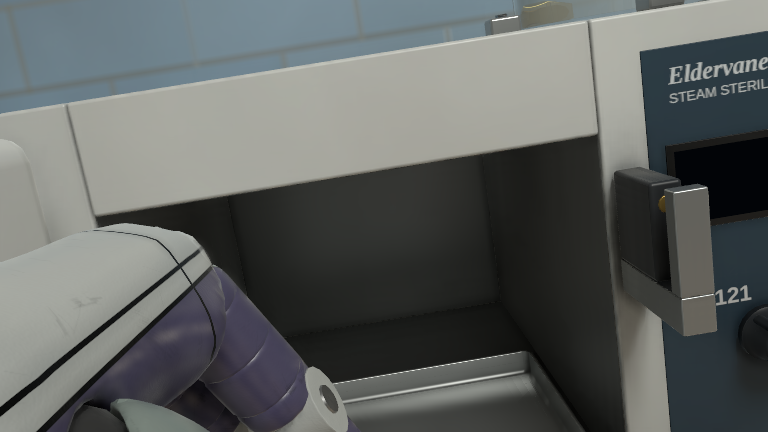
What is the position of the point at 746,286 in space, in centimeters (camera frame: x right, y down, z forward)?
(20.2, 3.9, 39.6)

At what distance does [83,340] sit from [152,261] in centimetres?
2.6

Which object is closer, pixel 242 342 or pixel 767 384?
pixel 242 342

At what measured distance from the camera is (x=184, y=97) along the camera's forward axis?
361 millimetres

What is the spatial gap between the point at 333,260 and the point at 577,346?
12.85 inches

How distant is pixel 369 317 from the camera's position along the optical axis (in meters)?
0.767

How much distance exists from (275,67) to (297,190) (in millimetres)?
191

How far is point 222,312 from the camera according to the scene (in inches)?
4.72

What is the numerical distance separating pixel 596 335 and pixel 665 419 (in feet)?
0.200

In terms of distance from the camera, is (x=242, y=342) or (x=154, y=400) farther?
(x=242, y=342)

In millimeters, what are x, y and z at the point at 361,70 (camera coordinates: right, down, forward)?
(-12, -75, 363)

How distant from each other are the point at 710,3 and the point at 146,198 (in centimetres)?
30.9

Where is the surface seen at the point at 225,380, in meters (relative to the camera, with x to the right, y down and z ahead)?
(-0.030, 0.032, 0.136)

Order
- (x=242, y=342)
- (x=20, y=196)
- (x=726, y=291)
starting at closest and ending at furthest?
1. (x=242, y=342)
2. (x=20, y=196)
3. (x=726, y=291)

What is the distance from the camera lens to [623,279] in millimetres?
391

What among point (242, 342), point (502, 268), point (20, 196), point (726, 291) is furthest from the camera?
point (502, 268)

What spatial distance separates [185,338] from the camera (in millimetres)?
106

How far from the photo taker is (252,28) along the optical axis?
0.836m

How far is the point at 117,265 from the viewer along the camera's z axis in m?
0.101

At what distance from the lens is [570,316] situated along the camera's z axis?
493 millimetres

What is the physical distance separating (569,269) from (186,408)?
36.7 centimetres

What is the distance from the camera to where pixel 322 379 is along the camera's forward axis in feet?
0.503

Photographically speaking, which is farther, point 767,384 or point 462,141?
point 767,384
